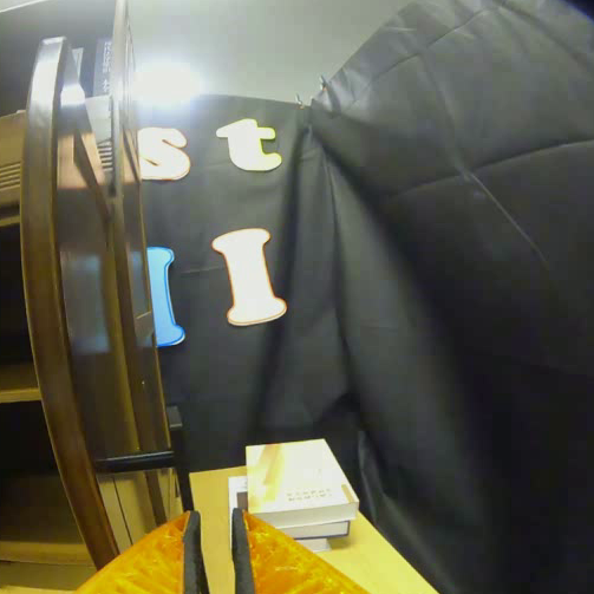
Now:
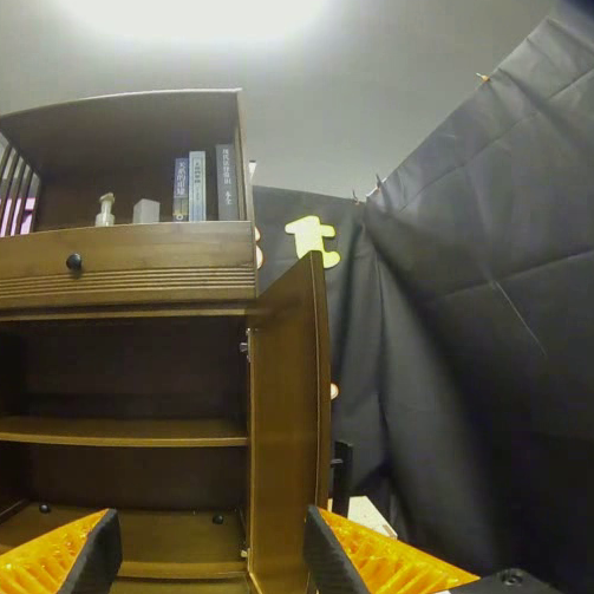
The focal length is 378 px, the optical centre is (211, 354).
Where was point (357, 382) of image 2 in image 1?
[310, 296]
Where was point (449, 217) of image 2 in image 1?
[405, 107]
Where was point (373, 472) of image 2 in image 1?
[336, 404]
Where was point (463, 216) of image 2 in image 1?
[422, 105]
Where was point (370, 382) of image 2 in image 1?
[325, 295]
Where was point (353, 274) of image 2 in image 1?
[299, 178]
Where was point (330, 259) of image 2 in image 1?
[267, 161]
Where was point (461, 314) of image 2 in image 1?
[427, 213]
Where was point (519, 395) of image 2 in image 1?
[510, 313]
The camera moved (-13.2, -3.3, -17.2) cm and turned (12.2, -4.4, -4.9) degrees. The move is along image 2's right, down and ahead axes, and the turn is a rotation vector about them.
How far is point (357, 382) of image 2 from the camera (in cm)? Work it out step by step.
Match in image 1: (310, 296)
Lens distortion: too large to triangulate
Estimated depth ~ 129.0 cm
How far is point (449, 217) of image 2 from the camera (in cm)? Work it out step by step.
Match in image 1: (405, 107)
Lens distortion: too large to triangulate
Estimated depth ~ 84.0 cm
